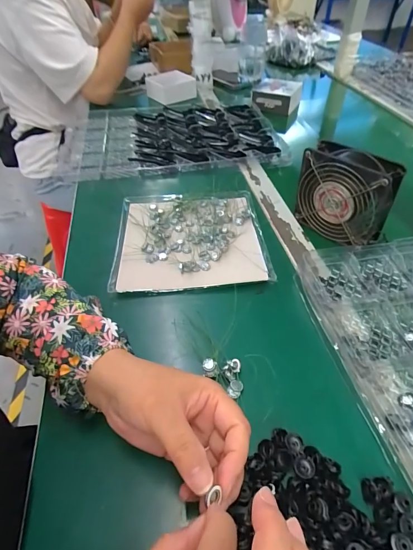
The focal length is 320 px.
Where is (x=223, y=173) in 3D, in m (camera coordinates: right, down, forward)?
(0.032, -0.188, 0.599)

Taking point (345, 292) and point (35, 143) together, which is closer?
point (345, 292)

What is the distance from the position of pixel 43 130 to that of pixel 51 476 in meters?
1.003

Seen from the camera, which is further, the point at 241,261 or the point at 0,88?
the point at 0,88

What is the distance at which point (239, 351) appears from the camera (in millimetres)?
328

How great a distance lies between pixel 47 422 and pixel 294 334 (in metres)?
0.255

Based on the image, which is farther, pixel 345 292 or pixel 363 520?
pixel 345 292

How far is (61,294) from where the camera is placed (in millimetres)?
316

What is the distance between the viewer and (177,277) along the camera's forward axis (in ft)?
1.342

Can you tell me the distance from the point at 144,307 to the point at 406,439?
0.292m

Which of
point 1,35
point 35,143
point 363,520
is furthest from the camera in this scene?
point 35,143

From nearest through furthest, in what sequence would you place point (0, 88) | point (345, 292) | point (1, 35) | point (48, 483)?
point (48, 483)
point (345, 292)
point (1, 35)
point (0, 88)

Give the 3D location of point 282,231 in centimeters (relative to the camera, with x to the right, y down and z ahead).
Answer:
(11.3, -6.5, 48.1)

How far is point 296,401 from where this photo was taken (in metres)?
0.302

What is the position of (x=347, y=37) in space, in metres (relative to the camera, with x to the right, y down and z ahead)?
(0.443, -0.744, 1.010)

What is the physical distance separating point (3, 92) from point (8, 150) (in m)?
0.267

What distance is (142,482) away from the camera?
10.39 inches

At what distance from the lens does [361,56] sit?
1.068 m

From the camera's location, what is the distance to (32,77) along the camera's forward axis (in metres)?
0.840

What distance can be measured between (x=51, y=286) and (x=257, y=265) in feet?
0.778

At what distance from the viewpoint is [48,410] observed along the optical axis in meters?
0.291

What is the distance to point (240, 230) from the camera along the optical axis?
1.554 feet

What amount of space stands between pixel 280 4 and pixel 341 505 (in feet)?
7.402
